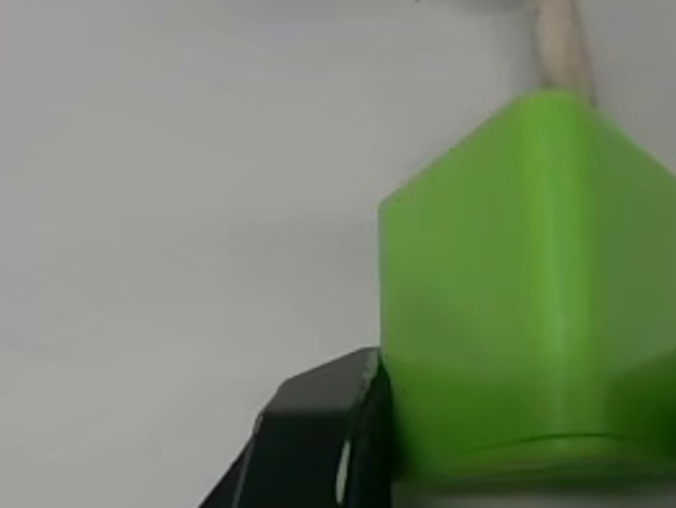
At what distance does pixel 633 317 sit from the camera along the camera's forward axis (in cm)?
8.4

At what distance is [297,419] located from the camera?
0.248 ft

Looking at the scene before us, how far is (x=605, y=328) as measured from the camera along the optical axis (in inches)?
3.15

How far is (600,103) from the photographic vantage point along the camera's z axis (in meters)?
0.11

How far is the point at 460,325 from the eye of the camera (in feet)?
0.29

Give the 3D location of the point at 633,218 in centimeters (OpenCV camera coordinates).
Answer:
(2.7, -0.3, 8.9)

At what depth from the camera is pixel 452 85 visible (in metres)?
0.12

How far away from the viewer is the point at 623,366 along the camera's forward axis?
0.08 m

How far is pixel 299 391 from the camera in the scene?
0.08m

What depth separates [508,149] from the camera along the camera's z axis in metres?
0.09

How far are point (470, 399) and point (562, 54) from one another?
1.52 inches

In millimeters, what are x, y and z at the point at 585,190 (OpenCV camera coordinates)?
(21, -5, 84)

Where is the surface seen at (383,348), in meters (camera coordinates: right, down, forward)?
(0.005, 0.009, 0.096)
